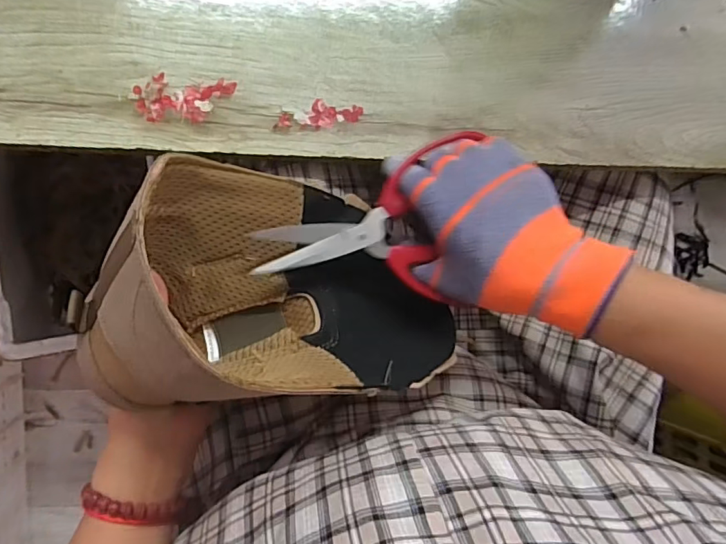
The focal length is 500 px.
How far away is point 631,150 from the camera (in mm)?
422

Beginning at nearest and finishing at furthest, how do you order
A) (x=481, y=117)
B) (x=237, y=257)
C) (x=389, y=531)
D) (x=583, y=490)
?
(x=389, y=531)
(x=583, y=490)
(x=237, y=257)
(x=481, y=117)

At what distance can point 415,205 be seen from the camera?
336 mm

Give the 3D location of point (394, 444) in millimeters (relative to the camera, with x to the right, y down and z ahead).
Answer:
(16, 87, 254)

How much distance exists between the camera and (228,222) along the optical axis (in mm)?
334

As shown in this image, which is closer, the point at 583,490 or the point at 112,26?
the point at 583,490

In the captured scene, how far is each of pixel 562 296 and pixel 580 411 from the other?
0.14m

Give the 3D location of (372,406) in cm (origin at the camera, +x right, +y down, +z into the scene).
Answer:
(0.7, 10.1, 37.9)

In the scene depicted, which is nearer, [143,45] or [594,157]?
[143,45]

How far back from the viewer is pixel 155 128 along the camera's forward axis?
34.8cm

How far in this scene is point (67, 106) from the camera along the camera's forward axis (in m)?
0.34

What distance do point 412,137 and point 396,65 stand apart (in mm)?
58

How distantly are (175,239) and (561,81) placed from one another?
327 millimetres

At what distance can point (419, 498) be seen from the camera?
21.8 centimetres

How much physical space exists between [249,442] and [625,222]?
359mm

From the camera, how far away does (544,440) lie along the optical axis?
27.3cm

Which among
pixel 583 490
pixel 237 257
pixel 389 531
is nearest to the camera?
pixel 389 531

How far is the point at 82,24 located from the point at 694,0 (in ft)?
1.60

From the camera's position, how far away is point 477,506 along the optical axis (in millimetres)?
214

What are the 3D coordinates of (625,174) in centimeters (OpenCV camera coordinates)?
(22.5, -8.4, 45.3)

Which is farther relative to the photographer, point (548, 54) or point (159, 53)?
point (548, 54)

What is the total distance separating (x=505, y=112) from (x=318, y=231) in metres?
0.18

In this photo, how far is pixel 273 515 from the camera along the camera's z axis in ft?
0.77
